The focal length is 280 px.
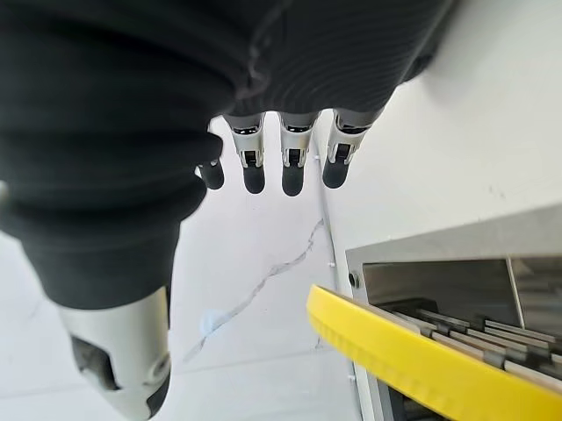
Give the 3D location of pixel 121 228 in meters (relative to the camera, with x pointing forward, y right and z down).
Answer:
(0.050, -0.027, 0.001)

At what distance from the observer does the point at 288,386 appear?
482mm

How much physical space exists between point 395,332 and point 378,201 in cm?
26.2

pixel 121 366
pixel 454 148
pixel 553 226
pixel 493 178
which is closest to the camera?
pixel 121 366

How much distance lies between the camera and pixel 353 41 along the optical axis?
2.29 inches

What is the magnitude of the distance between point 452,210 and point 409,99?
0.107 meters

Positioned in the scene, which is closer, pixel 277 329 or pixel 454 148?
pixel 454 148

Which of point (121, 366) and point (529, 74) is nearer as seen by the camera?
point (121, 366)

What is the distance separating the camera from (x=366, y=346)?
0.337 ft

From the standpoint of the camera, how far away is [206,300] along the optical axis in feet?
1.629

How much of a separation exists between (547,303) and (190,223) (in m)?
0.472

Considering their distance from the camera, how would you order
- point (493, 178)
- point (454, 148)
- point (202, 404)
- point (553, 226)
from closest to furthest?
point (553, 226), point (493, 178), point (454, 148), point (202, 404)

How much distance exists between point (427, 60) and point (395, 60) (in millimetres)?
189

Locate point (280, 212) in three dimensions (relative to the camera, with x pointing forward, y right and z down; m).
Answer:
(0.514, 0.025, -0.024)

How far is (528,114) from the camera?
0.136m

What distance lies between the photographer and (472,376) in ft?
0.253

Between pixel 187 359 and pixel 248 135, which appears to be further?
pixel 187 359

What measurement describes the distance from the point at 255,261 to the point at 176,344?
0.200 metres

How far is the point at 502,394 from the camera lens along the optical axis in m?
0.071

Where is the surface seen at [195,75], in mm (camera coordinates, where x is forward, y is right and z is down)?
(50, -13, -27)

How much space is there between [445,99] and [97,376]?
24.7 centimetres

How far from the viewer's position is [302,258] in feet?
1.655

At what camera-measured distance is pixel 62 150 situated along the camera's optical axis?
4.2 centimetres
